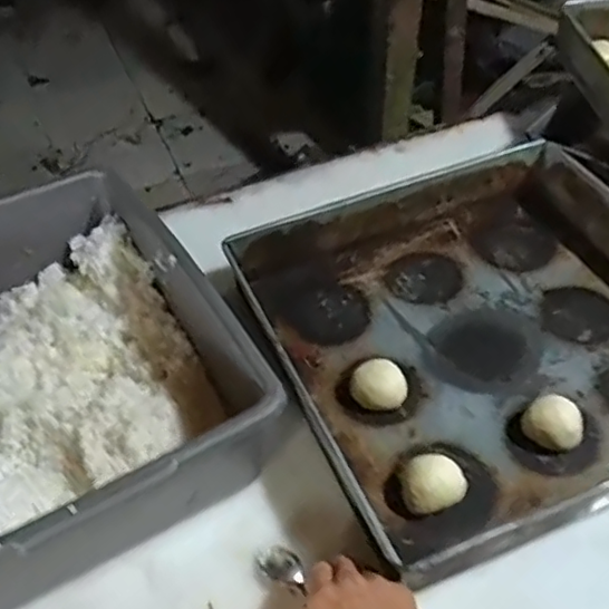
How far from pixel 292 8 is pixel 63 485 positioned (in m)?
1.909

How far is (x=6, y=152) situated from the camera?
2609 millimetres

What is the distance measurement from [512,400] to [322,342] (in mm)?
200

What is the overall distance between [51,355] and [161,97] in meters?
2.170

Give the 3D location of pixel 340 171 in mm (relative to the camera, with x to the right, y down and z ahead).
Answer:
(48, -169, 903)

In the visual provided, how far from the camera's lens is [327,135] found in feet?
7.815

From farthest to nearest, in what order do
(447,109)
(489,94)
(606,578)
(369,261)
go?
(489,94) → (447,109) → (369,261) → (606,578)

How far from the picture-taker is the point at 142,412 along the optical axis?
0.591m

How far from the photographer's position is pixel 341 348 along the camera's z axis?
69.7 cm

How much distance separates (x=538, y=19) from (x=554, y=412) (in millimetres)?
1480

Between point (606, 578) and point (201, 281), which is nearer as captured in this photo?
point (606, 578)

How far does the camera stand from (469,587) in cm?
49.4

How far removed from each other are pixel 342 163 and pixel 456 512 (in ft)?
1.671

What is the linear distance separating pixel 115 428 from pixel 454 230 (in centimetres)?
45.5

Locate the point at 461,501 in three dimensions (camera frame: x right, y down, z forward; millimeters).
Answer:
(133, 167, 556)

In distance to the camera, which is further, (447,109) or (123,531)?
(447,109)

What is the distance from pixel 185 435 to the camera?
58.4 centimetres

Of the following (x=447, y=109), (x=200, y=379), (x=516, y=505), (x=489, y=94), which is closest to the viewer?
(x=516, y=505)

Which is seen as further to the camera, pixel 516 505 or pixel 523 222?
pixel 523 222

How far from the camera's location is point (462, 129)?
37.95 inches

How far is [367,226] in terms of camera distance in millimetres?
782

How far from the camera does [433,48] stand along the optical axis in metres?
1.712

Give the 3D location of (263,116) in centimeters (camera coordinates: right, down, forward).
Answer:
(-14.1, -65.3, 250.7)
